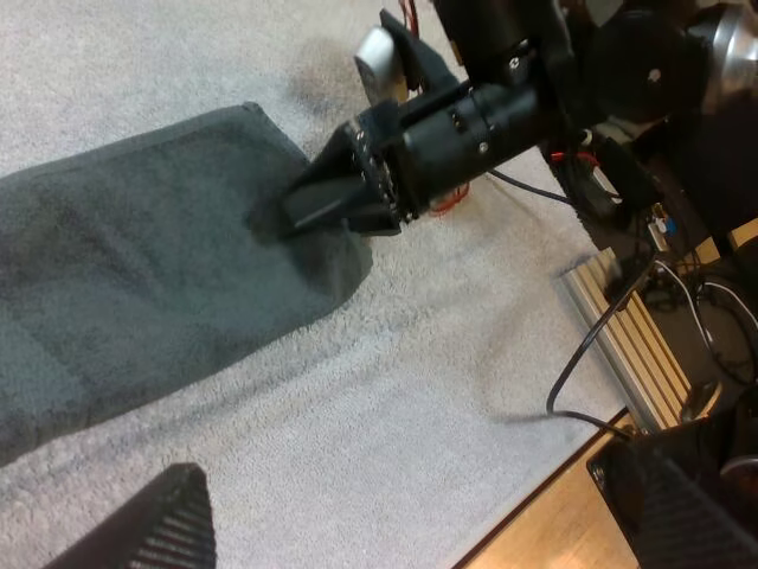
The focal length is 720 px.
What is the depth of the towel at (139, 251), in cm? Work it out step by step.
Physical span ≈ 15.0 cm
Edges: (95, 149), (195, 381)
Span in pixels = sqrt((195 - 95)^2 + (381 - 149)^2) = 253 px
Depth = focal length * physical span / span in pixels = 720 * 15.0 / 253 = 42.7 cm
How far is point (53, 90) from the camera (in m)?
0.427
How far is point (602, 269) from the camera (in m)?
0.655
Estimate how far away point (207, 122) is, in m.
0.480
